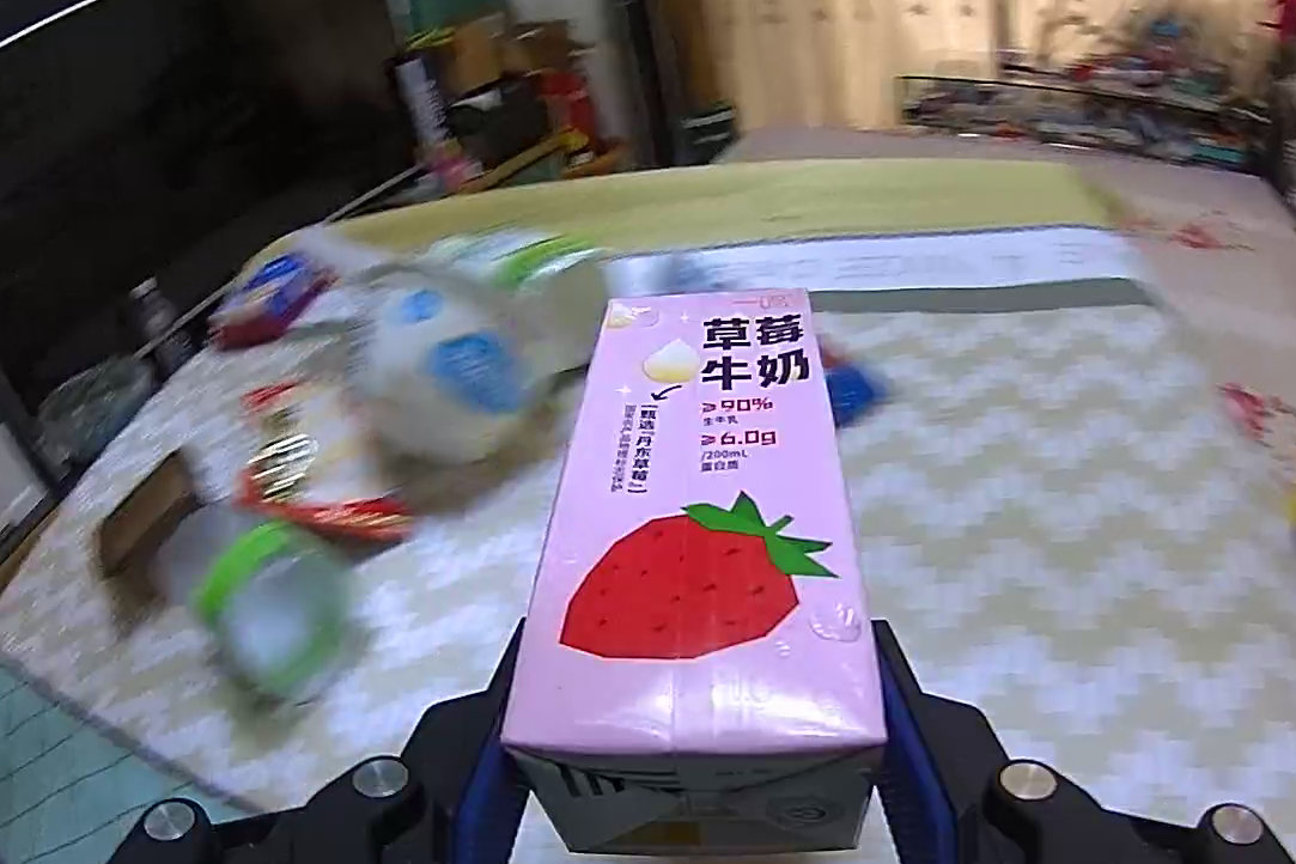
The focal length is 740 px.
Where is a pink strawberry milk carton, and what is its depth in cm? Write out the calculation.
Location: (698, 537)
Opposite edges: (537, 575), (857, 570)
Span in pixels = sqrt((857 - 537)^2 + (575 - 570)^2) = 320 px
Real span: about 4.7 cm
Depth = focal length * real span / span in pixels = 740 * 4.7 / 320 = 10.9 cm
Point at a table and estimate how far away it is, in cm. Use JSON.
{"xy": [1069, 513], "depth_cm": 23.1}
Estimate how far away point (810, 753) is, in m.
0.086
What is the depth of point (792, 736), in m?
0.086
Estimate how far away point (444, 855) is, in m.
0.067
